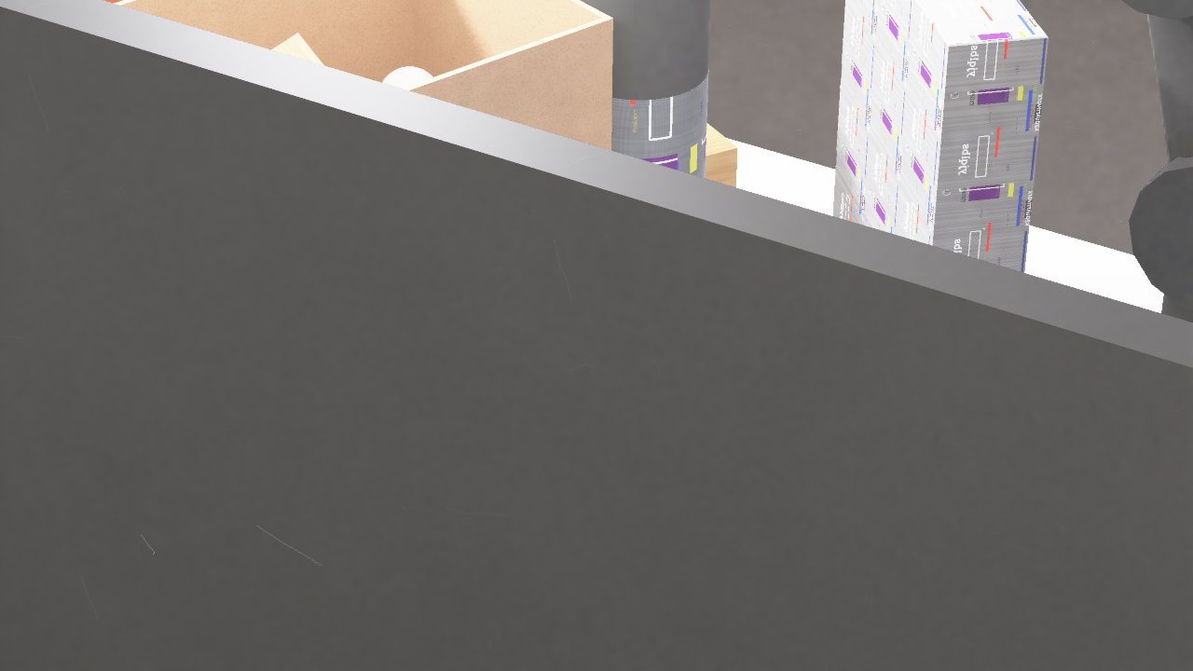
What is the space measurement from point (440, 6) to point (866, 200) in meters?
0.324

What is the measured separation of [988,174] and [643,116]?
0.913 feet

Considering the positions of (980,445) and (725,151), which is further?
(725,151)

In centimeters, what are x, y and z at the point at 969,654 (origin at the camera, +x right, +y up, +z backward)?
(10.2, -8.7, -79.7)

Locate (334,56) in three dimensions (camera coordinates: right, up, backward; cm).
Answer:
(-16.7, 17.8, -186.5)

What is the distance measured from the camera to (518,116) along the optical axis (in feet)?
5.625

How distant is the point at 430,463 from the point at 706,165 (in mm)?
1090

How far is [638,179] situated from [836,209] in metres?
0.997

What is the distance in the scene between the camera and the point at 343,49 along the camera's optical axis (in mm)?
1867

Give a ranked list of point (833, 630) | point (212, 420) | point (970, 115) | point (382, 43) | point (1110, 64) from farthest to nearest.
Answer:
point (1110, 64)
point (382, 43)
point (970, 115)
point (212, 420)
point (833, 630)

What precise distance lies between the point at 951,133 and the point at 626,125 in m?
0.285

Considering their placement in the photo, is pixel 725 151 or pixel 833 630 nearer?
pixel 833 630

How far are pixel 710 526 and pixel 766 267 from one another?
0.090 meters

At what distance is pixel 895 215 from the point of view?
1.664 meters

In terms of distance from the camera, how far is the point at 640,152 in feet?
5.912

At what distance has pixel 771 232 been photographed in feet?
2.532

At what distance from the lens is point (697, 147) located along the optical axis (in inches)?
71.83

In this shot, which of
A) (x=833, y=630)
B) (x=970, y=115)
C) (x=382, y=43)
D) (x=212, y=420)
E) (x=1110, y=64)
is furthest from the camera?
(x=1110, y=64)

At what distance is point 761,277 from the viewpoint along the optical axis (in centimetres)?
77.6

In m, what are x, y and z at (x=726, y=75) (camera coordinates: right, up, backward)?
(0.185, 0.370, -4.162)

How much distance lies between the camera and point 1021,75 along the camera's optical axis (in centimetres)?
155.6

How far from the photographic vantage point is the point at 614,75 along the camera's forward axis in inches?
69.97

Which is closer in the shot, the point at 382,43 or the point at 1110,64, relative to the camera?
the point at 382,43
